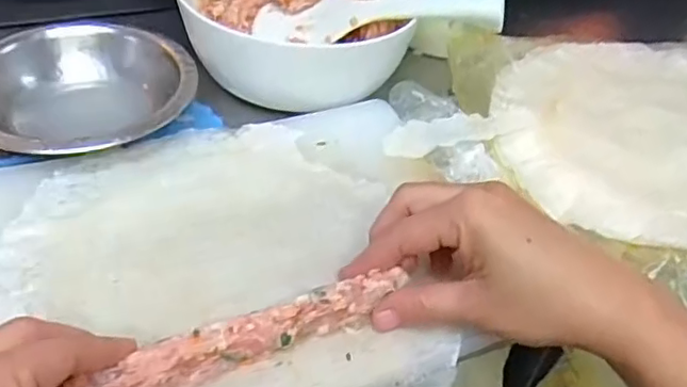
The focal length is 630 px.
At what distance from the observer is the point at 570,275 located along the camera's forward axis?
0.285 metres

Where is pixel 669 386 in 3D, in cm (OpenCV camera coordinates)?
(14.1, 8.3, 27.2)

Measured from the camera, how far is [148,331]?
31.5 centimetres

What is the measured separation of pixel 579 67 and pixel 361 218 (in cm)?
26.0

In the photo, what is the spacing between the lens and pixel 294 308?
0.306m

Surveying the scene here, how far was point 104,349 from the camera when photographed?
26.9 centimetres

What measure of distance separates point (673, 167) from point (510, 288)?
203 millimetres

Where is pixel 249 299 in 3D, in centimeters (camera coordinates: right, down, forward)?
(-5.0, 5.6, 33.5)

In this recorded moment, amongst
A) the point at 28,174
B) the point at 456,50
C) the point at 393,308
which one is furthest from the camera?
the point at 456,50

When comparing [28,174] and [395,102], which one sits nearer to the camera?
[28,174]

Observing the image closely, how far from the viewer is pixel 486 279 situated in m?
0.295

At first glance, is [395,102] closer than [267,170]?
No

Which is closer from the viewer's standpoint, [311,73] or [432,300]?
[432,300]

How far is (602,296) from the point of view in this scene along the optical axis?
284mm

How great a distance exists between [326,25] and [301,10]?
0.026 metres

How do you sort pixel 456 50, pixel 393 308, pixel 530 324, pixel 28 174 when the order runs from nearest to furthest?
pixel 530 324 < pixel 393 308 < pixel 28 174 < pixel 456 50

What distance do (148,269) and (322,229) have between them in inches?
3.91

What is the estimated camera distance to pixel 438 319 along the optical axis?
0.310 meters

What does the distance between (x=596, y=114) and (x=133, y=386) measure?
0.360 meters

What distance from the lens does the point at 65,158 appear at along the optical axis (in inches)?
15.45

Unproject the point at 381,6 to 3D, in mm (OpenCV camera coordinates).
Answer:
(29, -143, 482)

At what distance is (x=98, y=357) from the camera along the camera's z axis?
0.264 m

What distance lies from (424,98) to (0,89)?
29.2cm
